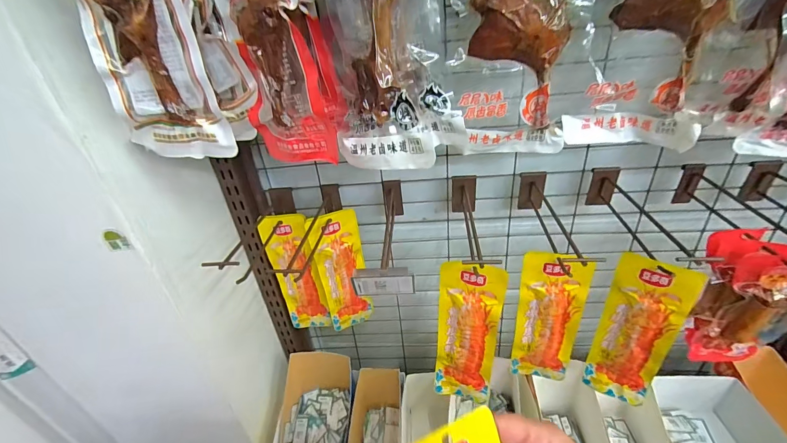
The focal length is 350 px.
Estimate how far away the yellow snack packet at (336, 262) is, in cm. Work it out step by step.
Edge pixels: (327, 213), (355, 325)
Real span ≈ 18.6 cm
Span in the image = √((355 − 327)² + (325 − 213)²) = 115 px
Depth = focal length × real span / span in the image = 350 × 18.6 / 115 = 56.6 cm
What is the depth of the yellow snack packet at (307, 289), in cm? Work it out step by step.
Edge pixels: (279, 214), (307, 327)
Real span ≈ 18.9 cm
Span in the image = √((307 − 279)² + (327 − 214)²) = 116 px
Depth = focal length × real span / span in the image = 350 × 18.9 / 116 = 57.0 cm
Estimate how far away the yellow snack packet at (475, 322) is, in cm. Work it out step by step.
Edge pixels: (475, 264), (454, 394)
Real span ≈ 16.3 cm
Span in the image = √((475 − 454)² + (394 − 264)²) = 132 px
Depth = focal length × real span / span in the image = 350 × 16.3 / 132 = 43.2 cm
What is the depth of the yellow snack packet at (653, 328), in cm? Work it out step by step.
Edge pixels: (667, 263), (617, 398)
Real span ≈ 17.2 cm
Span in the image = √((667 − 617)² + (398 − 263)²) = 144 px
Depth = focal length × real span / span in the image = 350 × 17.2 / 144 = 41.8 cm
